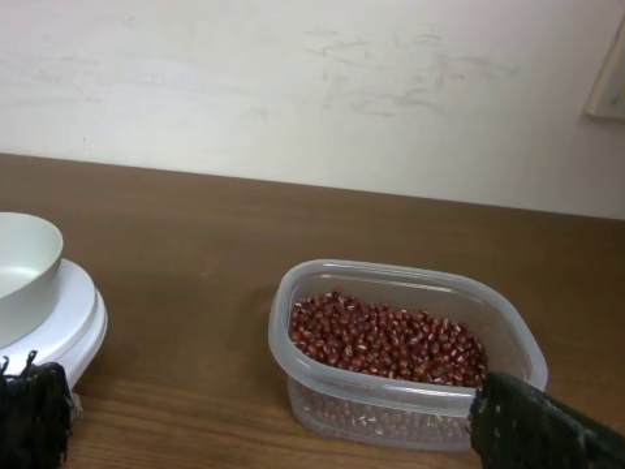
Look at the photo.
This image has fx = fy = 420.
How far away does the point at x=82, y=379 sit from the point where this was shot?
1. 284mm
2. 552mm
1

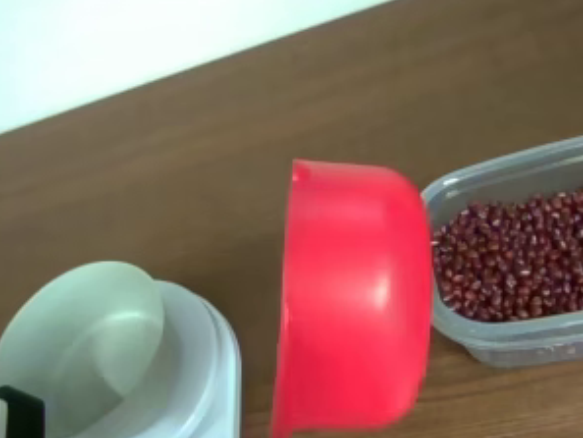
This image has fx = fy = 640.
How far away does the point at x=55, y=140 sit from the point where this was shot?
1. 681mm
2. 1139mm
1

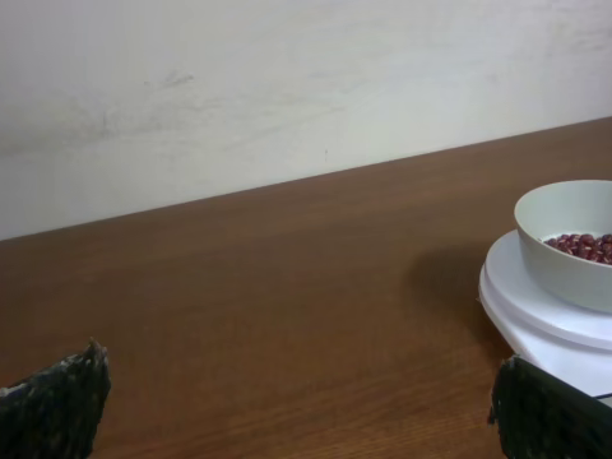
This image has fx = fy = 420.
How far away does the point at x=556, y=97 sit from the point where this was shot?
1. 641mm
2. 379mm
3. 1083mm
1

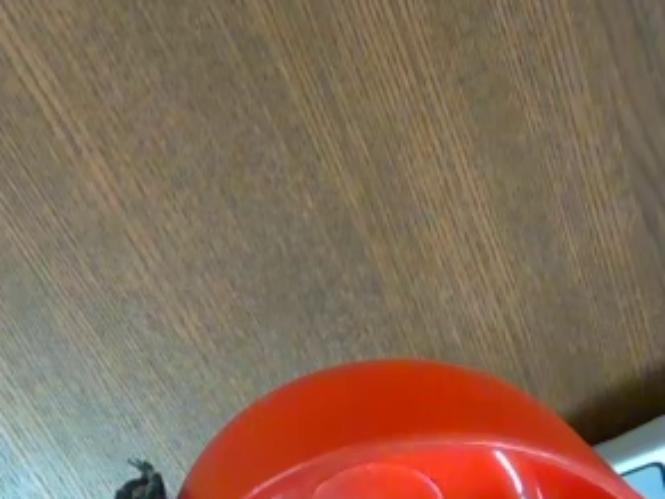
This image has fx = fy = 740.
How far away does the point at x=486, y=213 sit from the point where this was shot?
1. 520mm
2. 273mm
2

